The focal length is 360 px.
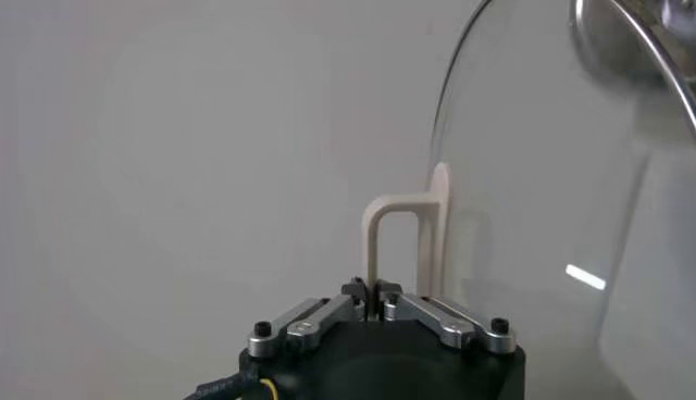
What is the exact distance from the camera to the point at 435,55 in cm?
49.1

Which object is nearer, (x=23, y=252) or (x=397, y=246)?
(x=397, y=246)

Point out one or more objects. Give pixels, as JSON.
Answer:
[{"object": "glass", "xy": [544, 229]}]

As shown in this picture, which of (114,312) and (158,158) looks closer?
(158,158)

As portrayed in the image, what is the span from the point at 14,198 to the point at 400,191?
26.00 inches

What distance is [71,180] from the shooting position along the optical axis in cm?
59.3

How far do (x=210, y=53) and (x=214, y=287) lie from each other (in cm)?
38.0

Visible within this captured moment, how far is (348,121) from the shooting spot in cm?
52.5

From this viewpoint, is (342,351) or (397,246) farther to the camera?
(397,246)

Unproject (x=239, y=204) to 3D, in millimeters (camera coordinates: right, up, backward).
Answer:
(-180, -2, -575)

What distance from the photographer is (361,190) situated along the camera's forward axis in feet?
1.810

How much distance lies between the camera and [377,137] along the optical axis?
52.8 centimetres

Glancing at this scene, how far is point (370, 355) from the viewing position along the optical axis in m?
0.141

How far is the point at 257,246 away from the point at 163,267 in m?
0.176

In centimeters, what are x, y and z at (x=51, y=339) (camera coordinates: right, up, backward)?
(-58.1, -26.4, -68.5)

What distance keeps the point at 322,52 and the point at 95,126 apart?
0.383m

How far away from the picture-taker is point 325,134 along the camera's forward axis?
20.99 inches

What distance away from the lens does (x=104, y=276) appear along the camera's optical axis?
2.088ft
